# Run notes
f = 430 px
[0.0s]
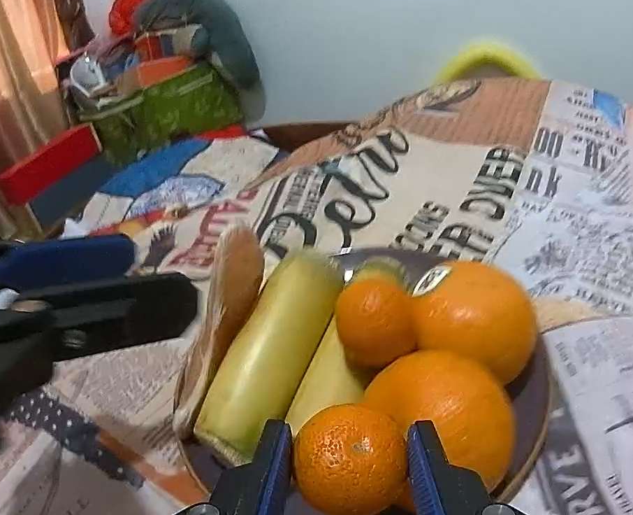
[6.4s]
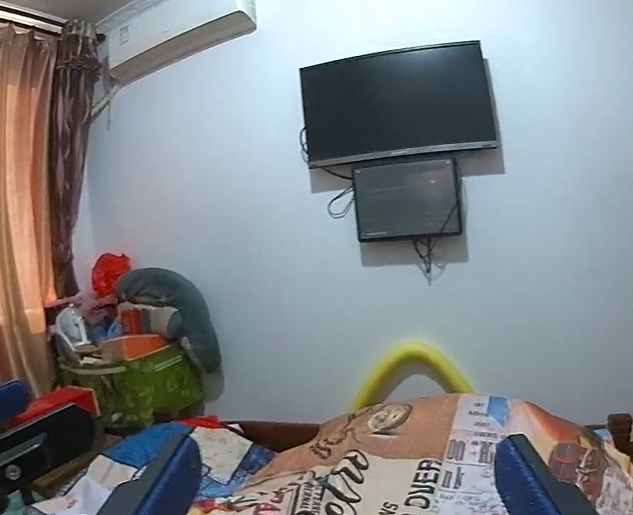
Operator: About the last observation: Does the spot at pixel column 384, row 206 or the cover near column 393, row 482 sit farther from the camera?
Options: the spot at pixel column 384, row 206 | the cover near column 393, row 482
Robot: the spot at pixel column 384, row 206
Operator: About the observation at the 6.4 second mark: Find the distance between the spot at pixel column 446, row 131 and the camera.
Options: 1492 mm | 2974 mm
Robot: 1492 mm
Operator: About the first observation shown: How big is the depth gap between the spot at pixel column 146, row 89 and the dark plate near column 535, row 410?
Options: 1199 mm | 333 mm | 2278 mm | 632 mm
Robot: 1199 mm
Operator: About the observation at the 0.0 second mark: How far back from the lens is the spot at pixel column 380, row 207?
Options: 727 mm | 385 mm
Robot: 385 mm
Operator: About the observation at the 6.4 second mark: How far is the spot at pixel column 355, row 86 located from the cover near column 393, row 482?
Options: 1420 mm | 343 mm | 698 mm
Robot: 1420 mm
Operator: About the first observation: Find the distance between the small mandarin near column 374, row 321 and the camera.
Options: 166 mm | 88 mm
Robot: 166 mm
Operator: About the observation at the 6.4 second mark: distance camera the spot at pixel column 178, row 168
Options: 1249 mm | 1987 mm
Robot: 1987 mm
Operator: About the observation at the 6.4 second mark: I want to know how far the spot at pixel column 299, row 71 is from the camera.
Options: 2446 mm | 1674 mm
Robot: 1674 mm
